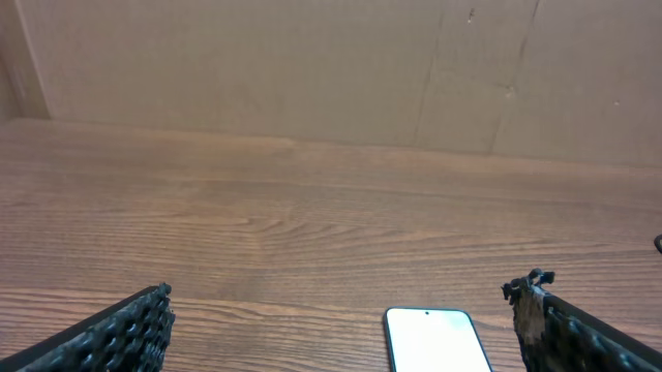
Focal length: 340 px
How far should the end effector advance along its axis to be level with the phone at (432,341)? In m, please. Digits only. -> 0.117
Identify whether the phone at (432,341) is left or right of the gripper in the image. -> right
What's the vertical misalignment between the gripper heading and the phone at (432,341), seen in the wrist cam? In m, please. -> 0.159 down
